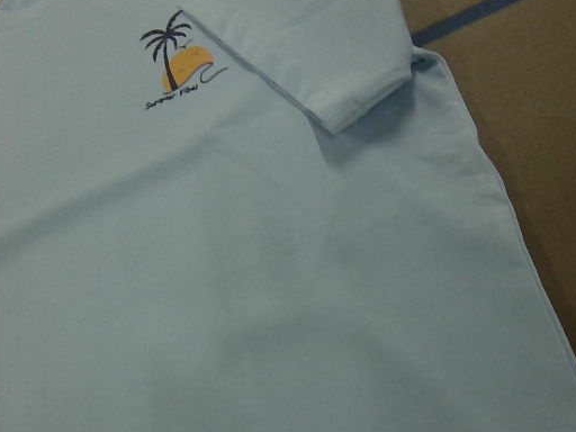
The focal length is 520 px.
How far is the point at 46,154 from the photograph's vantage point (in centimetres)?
37.2

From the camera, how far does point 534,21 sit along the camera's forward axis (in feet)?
0.889

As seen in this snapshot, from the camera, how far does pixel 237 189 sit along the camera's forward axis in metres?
0.304

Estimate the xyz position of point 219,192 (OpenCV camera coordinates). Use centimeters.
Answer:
(-4.0, -1.4, 30.8)

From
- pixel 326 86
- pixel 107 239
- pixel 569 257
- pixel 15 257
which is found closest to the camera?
pixel 569 257

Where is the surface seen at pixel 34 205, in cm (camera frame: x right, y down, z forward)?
(-17.5, -0.7, 36.0)

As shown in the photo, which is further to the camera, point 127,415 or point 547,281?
point 127,415

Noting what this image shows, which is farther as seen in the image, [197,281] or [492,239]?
[197,281]

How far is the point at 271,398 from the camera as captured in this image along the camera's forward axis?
0.849 ft

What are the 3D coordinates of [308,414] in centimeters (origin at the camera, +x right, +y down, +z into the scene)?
(1.0, 9.7, 25.0)

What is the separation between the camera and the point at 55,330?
322mm

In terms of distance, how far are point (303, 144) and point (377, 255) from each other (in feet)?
0.260

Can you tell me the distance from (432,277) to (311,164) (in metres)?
0.092

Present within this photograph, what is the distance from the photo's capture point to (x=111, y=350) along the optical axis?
30.2 cm

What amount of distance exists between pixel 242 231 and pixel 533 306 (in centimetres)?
15.3

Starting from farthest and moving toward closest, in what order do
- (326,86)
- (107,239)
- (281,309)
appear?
(107,239)
(326,86)
(281,309)

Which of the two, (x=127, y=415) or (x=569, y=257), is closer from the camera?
(x=569, y=257)

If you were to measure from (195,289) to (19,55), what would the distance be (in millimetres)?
263

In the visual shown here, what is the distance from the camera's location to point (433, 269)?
25.0cm

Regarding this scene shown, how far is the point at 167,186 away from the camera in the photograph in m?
0.324

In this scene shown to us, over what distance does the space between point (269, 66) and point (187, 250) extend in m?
0.121

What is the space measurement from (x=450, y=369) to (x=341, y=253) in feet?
0.252

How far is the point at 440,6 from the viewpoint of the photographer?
29.3 cm
